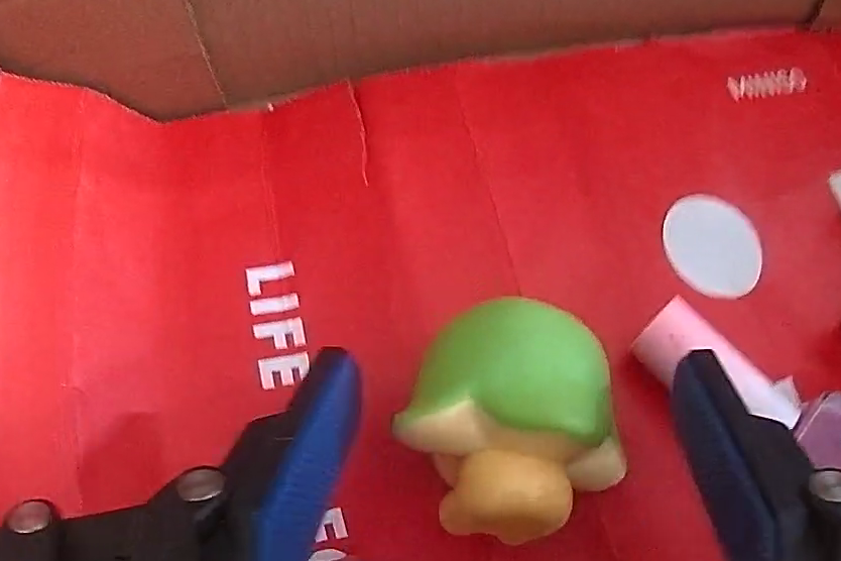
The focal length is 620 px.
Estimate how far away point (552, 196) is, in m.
0.167
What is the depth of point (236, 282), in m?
0.144
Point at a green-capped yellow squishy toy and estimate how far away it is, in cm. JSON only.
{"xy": [509, 407], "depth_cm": 10.3}
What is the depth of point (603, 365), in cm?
12.0
